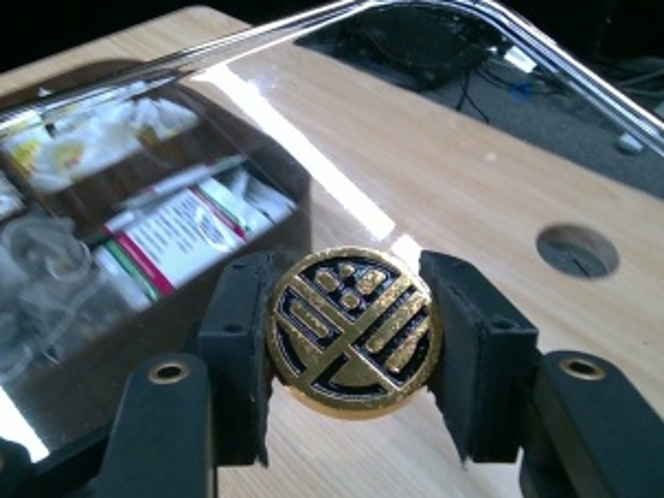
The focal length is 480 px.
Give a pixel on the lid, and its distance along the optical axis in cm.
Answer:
(452, 123), 42.0 cm

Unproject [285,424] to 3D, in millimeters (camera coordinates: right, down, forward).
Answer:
(-23, 88, 236)

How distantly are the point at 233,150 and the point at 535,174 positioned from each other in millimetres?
228

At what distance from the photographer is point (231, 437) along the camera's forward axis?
72mm

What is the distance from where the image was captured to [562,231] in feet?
1.096

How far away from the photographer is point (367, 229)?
33.1cm

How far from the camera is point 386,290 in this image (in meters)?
0.096

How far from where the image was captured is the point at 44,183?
285 mm

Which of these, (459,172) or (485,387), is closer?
(485,387)

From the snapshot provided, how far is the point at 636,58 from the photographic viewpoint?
184.7cm

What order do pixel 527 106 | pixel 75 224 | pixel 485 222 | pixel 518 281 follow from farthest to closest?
pixel 527 106 > pixel 485 222 > pixel 518 281 > pixel 75 224

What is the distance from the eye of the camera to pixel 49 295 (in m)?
0.220

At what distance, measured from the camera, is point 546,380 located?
0.222ft

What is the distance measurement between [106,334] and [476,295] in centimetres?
16.9

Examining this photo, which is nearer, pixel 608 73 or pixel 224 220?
pixel 224 220

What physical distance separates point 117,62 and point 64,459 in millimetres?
542

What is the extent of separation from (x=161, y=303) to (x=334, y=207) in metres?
0.165

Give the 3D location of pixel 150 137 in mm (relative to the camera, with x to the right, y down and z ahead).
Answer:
(-127, -78, 326)
